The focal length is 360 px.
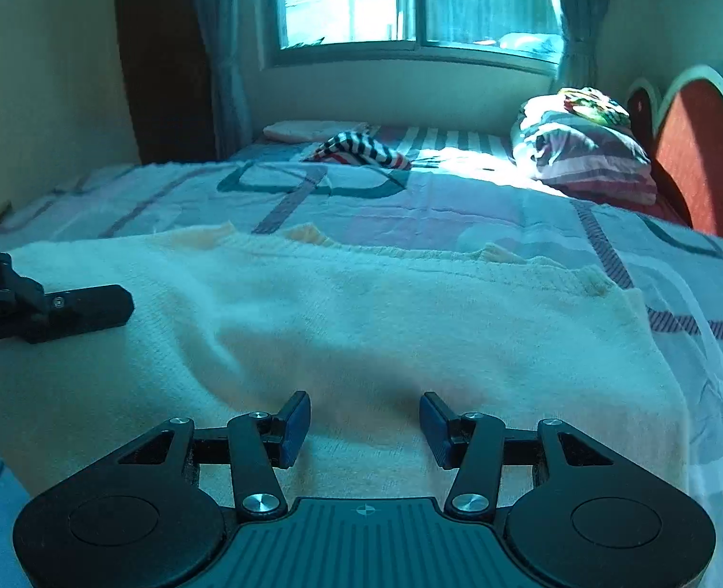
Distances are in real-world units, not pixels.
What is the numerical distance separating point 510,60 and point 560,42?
1.017 ft

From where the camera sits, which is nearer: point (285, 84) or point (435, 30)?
point (435, 30)

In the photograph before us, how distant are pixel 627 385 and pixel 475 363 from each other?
0.088 meters

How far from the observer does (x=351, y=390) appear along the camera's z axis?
0.534 ft

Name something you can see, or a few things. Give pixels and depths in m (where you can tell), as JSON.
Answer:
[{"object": "red headboard", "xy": [696, 150]}, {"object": "pale pillow", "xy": [308, 128], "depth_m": 1.652}, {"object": "patterned bed sheet", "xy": [414, 207], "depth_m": 0.350}, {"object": "striped garment", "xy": [361, 150], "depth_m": 0.890}, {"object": "window", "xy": [414, 12]}, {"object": "cream knitted garment", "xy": [366, 328], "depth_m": 0.191}]

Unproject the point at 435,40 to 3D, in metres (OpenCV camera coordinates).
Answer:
(0.397, -1.401, 1.566)

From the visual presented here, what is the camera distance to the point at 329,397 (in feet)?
0.531

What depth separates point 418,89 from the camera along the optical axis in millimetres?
1669

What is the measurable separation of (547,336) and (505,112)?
184.7cm

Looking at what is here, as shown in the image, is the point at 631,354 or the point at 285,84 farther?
the point at 285,84

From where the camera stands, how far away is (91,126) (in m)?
1.818

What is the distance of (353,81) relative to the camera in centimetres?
172.2

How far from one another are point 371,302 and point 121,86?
2999 mm

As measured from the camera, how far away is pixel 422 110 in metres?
1.730

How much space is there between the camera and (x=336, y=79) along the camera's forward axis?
1.732 metres

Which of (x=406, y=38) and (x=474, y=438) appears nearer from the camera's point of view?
(x=474, y=438)

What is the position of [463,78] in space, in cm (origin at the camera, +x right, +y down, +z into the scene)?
(52.9, -114.0, 157.3)

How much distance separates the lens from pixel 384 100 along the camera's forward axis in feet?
5.737
